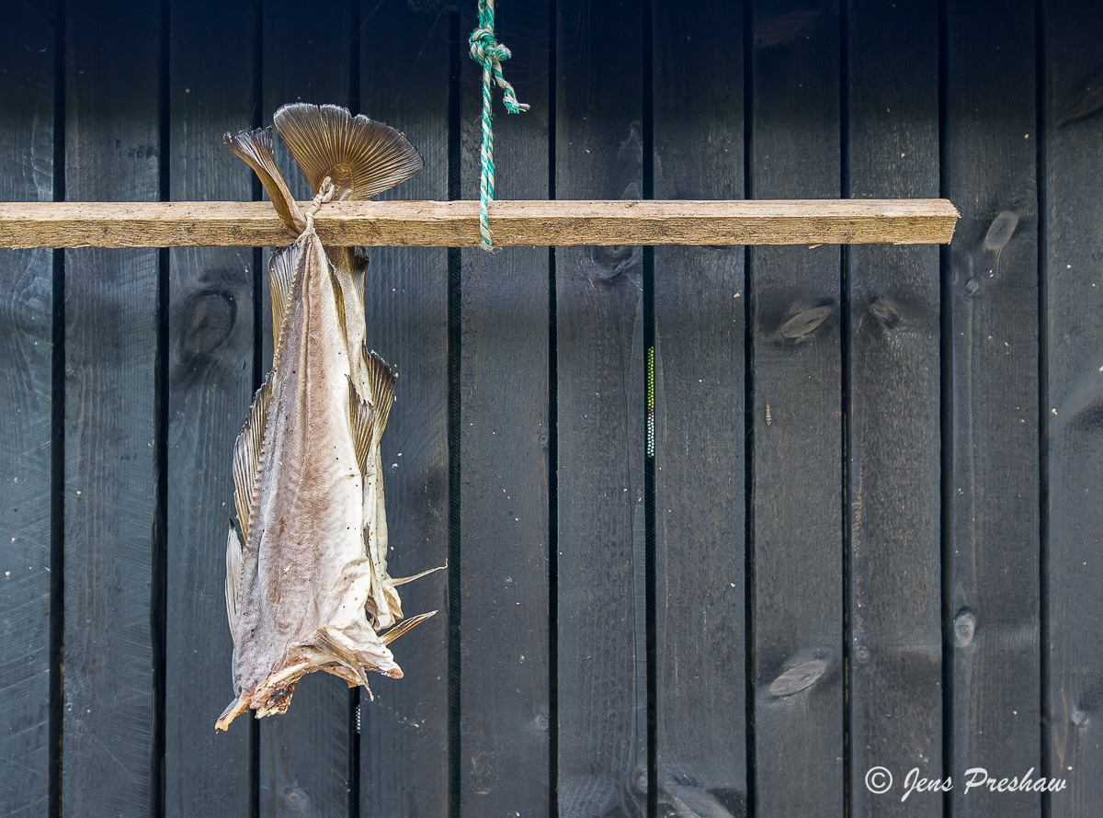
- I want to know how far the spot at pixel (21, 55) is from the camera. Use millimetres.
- About 869 millimetres.
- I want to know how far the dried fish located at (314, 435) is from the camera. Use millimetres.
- About 695 millimetres.
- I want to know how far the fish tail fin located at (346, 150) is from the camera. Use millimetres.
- About 710 millimetres.
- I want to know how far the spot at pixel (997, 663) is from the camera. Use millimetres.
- About 872 millimetres.
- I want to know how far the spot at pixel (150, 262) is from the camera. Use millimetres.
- About 870 millimetres.
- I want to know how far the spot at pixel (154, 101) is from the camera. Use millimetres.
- About 874 millimetres.
